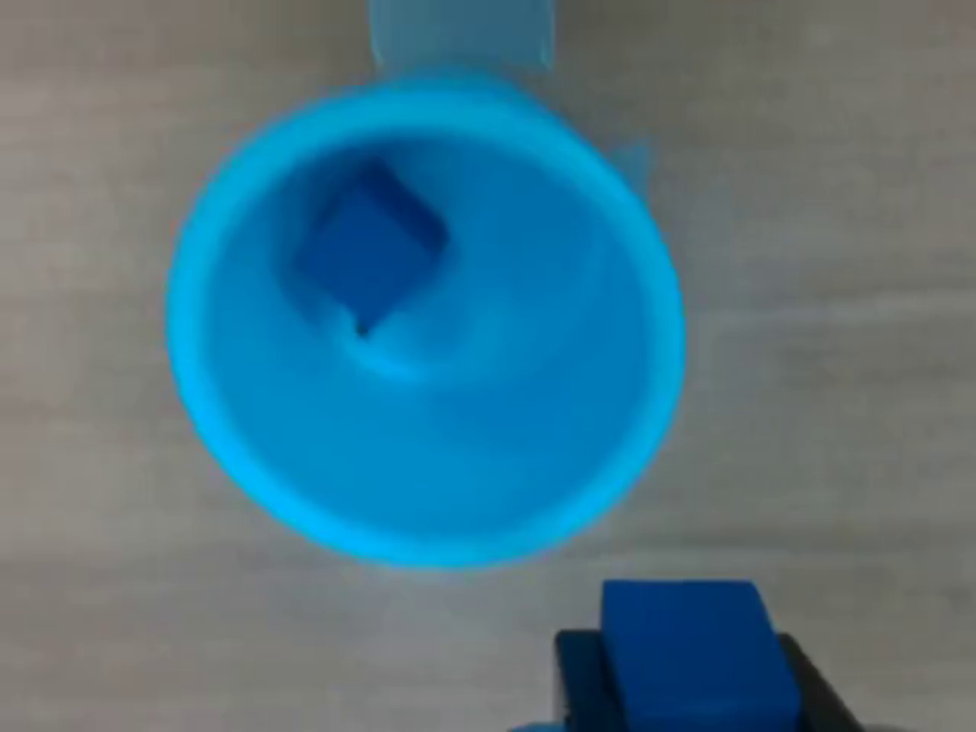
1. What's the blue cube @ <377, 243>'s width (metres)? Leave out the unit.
0.033
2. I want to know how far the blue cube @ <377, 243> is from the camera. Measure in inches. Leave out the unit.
8.3
